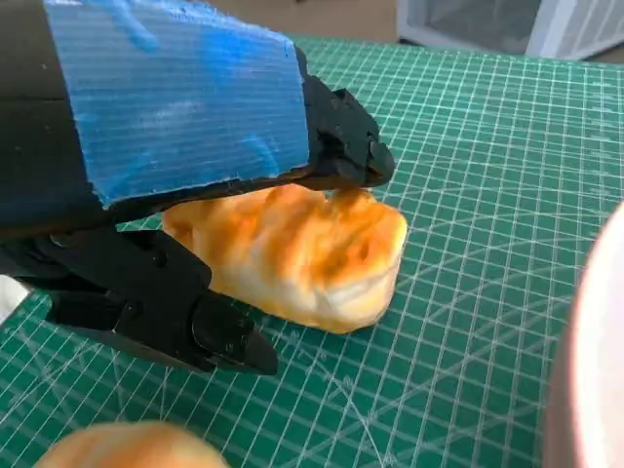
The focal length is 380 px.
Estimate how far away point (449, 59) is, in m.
0.29
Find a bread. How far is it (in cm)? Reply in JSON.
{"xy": [152, 444], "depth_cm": 11.4}
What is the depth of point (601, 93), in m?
0.25
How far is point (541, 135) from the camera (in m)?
0.23
